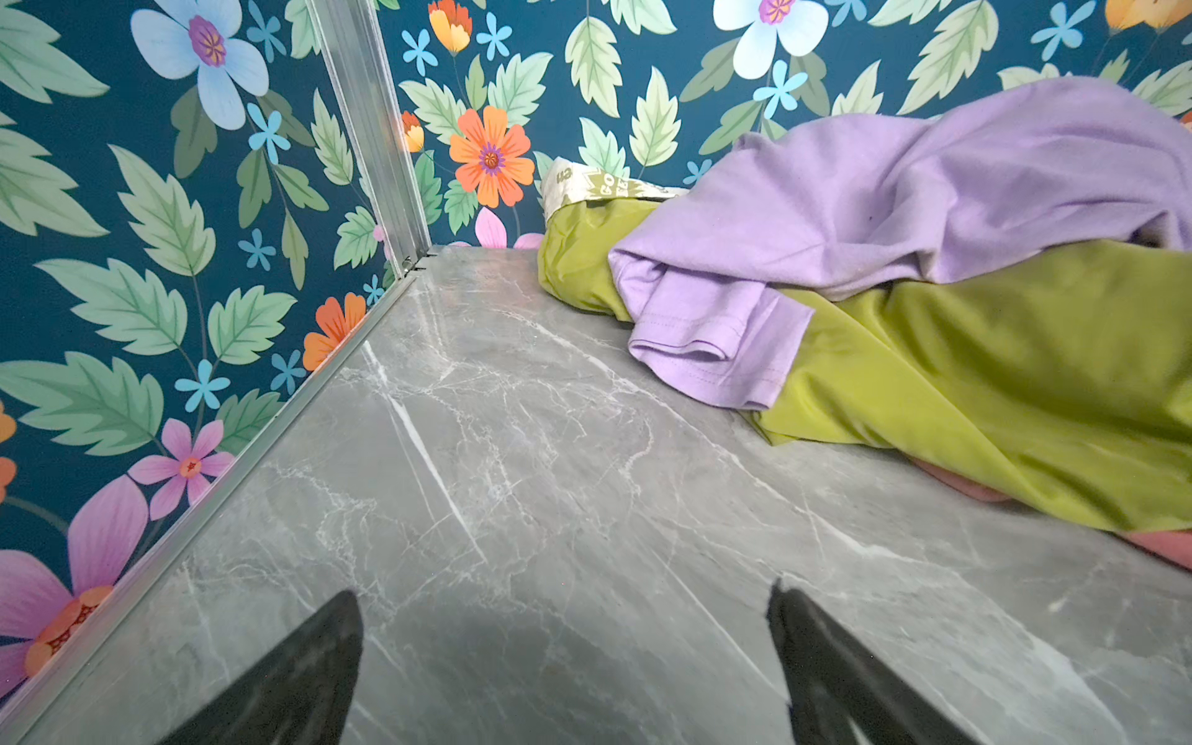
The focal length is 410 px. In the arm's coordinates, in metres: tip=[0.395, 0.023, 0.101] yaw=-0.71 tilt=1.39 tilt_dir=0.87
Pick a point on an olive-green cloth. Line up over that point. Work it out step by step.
Olive-green cloth: at (1020, 374)
Where the gripper would land: (579, 743)
Offset right in the picture ≈ 0.204 m
Offset up in the picture ≈ 0.104 m
Picture right, in the arm's axes = (cos(yaw), sin(yaw)) = (cos(-0.71), sin(-0.71)) = (0.758, -0.652)
Picture up, in the arm's axes = (-sin(yaw), cos(yaw)) = (0.652, 0.758)
Move = offset right * picture right + offset up * picture up = 0.204 * (0.758, -0.652) + 0.104 * (0.652, 0.758) = (0.222, -0.054) m
Target = tip + move = (0.395, 0.023) + (0.222, -0.054) = (0.617, -0.031) m
Distance to move = sqrt(0.222^2 + (-0.054)^2) = 0.228 m
Lined up before the move (within 0.02 m)? 0.228 >= 0.02, so no
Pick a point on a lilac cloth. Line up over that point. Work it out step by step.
Lilac cloth: at (863, 203)
Where the gripper would land: (579, 743)
Offset right in the picture ≈ 0.198 m
Offset up in the picture ≈ 0.240 m
Picture right, in the arm's axes = (cos(yaw), sin(yaw)) = (cos(-0.71), sin(-0.71)) = (0.758, -0.652)
Picture up, in the arm's axes = (-sin(yaw), cos(yaw)) = (0.652, 0.758)
Move = offset right * picture right + offset up * picture up = 0.198 * (0.758, -0.652) + 0.240 * (0.652, 0.758) = (0.307, 0.053) m
Target = tip + move = (0.395, 0.023) + (0.307, 0.053) = (0.702, 0.076) m
Distance to move = sqrt(0.307^2 + 0.053^2) = 0.312 m
Lined up before the move (within 0.02 m)? 0.312 >= 0.02, so no
